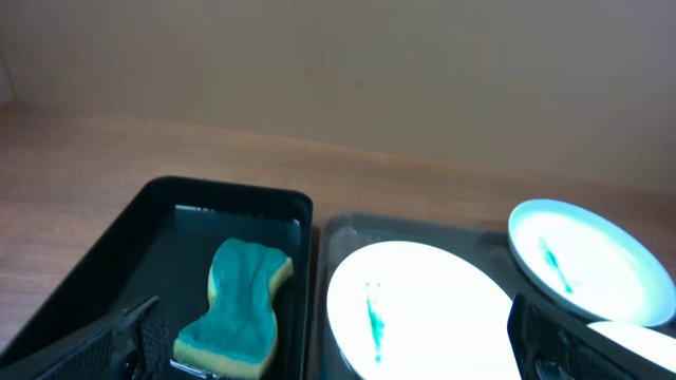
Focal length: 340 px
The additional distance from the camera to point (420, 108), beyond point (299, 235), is 7.4 in.
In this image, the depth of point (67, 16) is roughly 20.2 in.
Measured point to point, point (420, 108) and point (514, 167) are 8.9 in apart.
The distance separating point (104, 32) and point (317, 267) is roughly 19.6 in.
